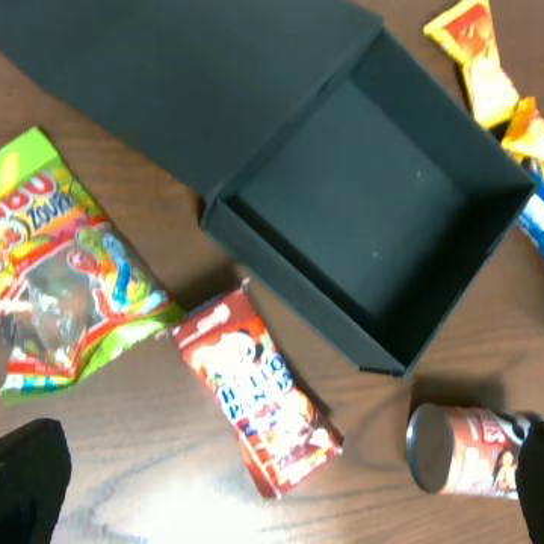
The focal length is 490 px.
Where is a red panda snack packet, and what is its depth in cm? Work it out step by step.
Location: (290, 443)
Opposite edges: (200, 309), (306, 474)
Span in pixels = √((306 - 200)² + (474 - 309)²) = 196 px
True span ≈ 14.0 cm
Depth = focal length · true span / span in pixels = 490 · 14.0 / 196 = 35.0 cm
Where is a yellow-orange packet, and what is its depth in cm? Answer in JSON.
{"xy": [532, 142], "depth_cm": 45.2}
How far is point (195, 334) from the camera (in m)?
0.34
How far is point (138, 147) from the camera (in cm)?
34.6
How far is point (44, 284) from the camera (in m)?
0.32
